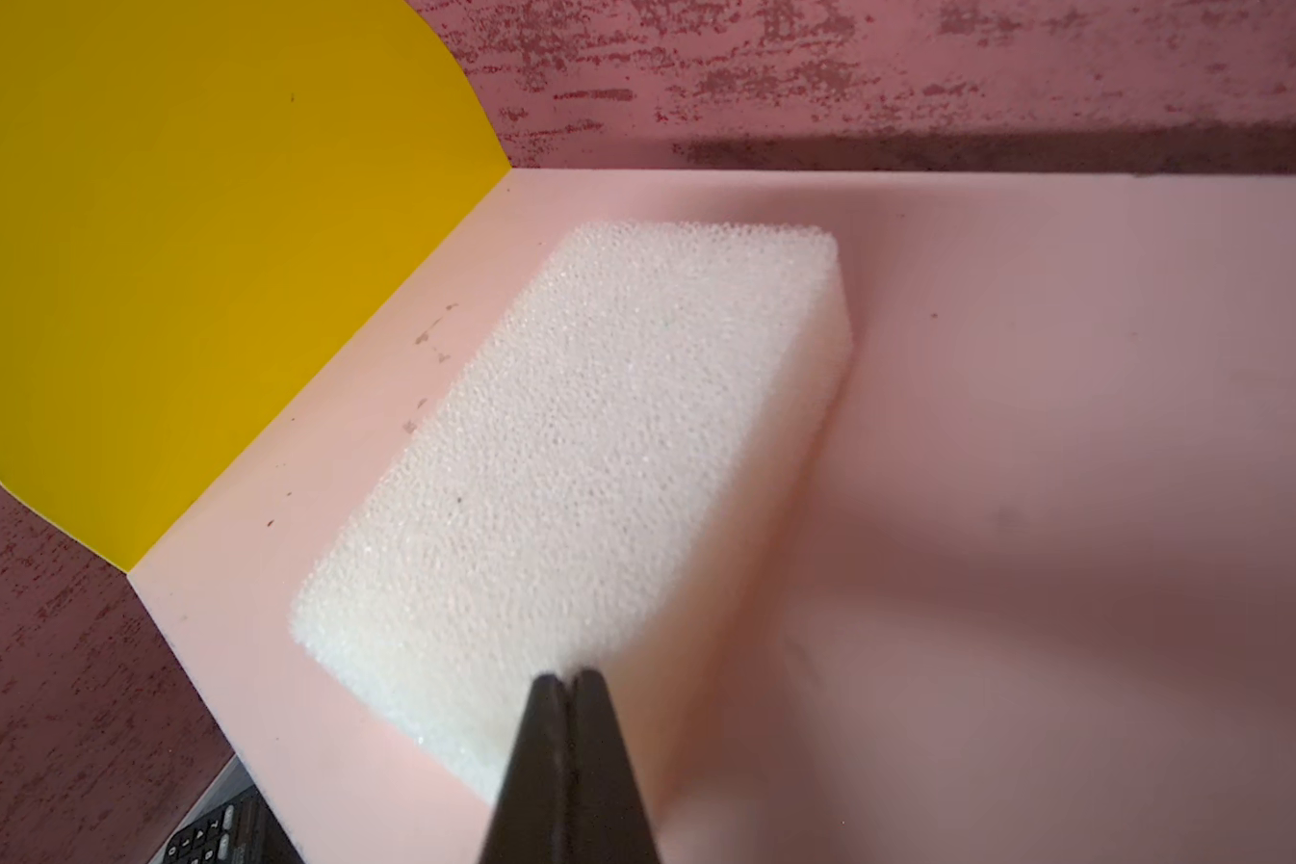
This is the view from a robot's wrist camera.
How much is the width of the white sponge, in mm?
The white sponge: about 73 millimetres.
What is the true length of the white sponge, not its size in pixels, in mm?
Roughly 114 millimetres at its longest.
